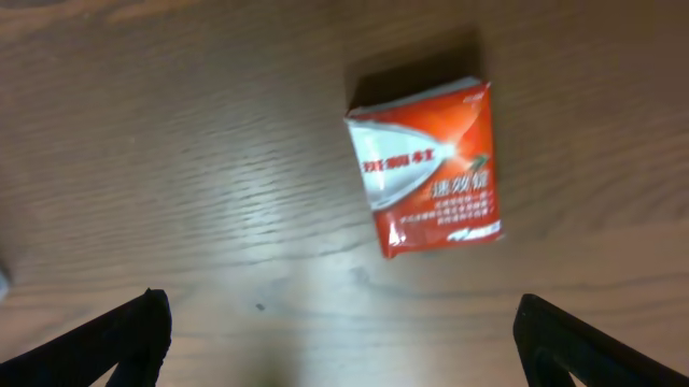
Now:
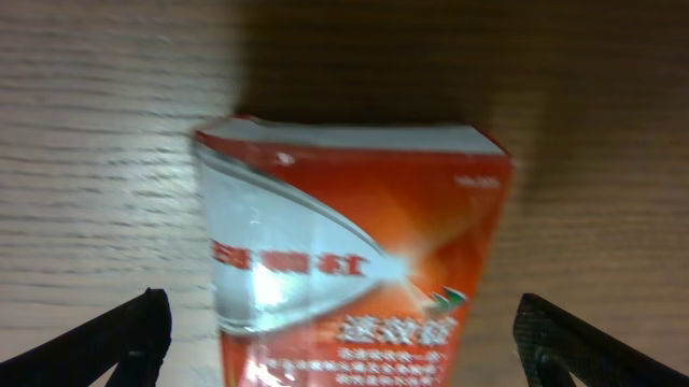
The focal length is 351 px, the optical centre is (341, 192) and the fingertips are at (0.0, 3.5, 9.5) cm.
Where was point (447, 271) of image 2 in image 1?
[473, 145]
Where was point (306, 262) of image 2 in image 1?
[407, 159]
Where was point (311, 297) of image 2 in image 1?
[413, 177]
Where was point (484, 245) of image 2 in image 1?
[486, 126]
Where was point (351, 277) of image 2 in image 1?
[429, 161]
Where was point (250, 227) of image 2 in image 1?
[378, 149]
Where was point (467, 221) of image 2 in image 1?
[473, 117]
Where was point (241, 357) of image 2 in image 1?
[386, 222]
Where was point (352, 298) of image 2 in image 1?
[432, 172]
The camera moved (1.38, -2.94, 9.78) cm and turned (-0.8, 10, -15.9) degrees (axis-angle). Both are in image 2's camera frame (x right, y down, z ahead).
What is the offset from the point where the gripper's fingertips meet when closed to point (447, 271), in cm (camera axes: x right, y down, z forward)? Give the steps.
In image 1: (473, 145)
Lens distortion: small
With the camera's turn undone = (473, 145) rotated by (0.8, -10, 15.9) degrees = (416, 170)
Disparity in y = 170 − 271 = -101 px
Pixels from centre = 170 − 192 = -22 px
Depth = (focal length × move down − pixels from centre × move ahead) / disparity = (351 × (-2.94) − (-22) × 9.78) / (-101) = (-1031.94 − (-215.16)) / (-101) = -816.78 / (-101) = 8.1 cm
Right of the camera = (x − centre x) × depth / focal length = (447 − 341) × 8.1 / 351 = 2.4 cm
Down from the camera = (y − centre y) × depth / focal length = (271 − 192) × 8.1 / 351 = 1.8 cm
From the fingertips = (right, down, depth) − fingertips = (2.4, 1.8, 8.1) − (0.0, 3.5, 9.5) = (2.4, -1.7, -1.4) cm
Between the fingers? no
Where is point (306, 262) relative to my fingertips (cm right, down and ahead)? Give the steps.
In image 1: (407, 159)
Lens distortion: small
With the camera's turn undone = (407, 159) rotated by (0.8, -10, 15.9) degrees = (353, 165)
Disparity in y = 165 − 262 = -97 px
Pixels from centre = 165 − 192 = -27 px
Depth = (focal length × move down − pixels from centre × move ahead) / disparity = (351 × (-2.94) − (-27) × 9.78) / (-97) = (-1031.94 − (-264.06)) / (-97) = -767.88 / (-97) = 7.9 cm
Right of the camera = (x − centre x) × depth / focal length = (306 − 341) × 7.9 / 351 = -0.8 cm
Down from the camera = (y − centre y) × depth / focal length = (262 − 192) × 7.9 / 351 = 1.6 cm
From the fingertips = (right, down, depth) − fingertips = (-0.8, 1.6, 7.9) − (0.0, 3.5, 9.5) = (-0.8, -1.9, -1.6) cm
Between the fingers? no
